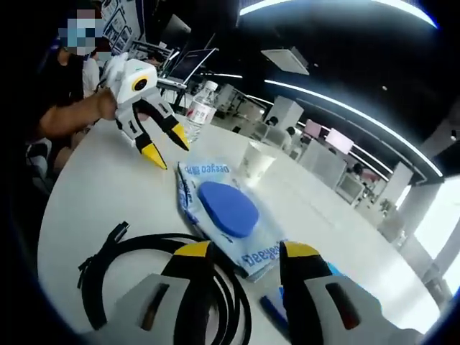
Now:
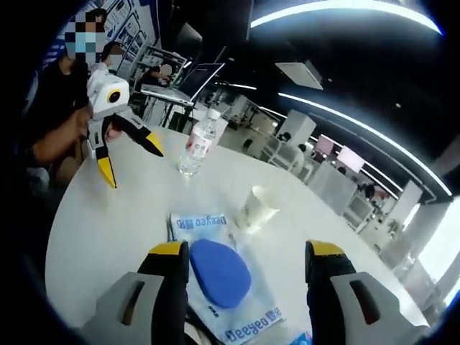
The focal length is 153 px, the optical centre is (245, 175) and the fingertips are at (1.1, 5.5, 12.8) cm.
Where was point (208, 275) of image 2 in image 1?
[218, 208]
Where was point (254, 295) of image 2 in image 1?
[263, 227]
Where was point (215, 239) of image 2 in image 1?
[221, 181]
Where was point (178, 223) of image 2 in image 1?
[186, 169]
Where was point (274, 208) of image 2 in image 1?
[271, 156]
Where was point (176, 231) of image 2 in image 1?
[184, 174]
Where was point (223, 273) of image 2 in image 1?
[232, 207]
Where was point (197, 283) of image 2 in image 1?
[207, 215]
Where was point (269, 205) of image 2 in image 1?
[266, 154]
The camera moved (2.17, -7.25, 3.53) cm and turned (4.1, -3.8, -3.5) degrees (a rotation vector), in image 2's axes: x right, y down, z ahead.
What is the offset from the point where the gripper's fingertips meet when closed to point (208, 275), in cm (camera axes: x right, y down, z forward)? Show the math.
Match in image 1: (218, 208)
Lens distortion: too large to triangulate
Depth by eye ≈ 16.0 cm
Right of the camera ≈ -4.7 cm
Down from the camera ≈ 12.8 cm
From the fingertips = (right, down, depth) − fingertips = (-4.7, 12.8, 16.0) − (1.1, 5.5, 12.8) = (-5.8, 7.3, 3.2) cm
Between the fingers? no
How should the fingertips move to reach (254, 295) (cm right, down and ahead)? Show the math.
Match in image 1: (263, 227)
Lens distortion: too large to triangulate
Depth by eye ≈ 15.5 cm
Right of the camera ≈ 1.1 cm
Down from the camera ≈ 15.9 cm
From the fingertips = (right, down, depth) − fingertips = (1.1, 15.9, 15.5) − (1.1, 5.5, 12.8) = (0.0, 10.4, 2.7) cm
Between the fingers? no
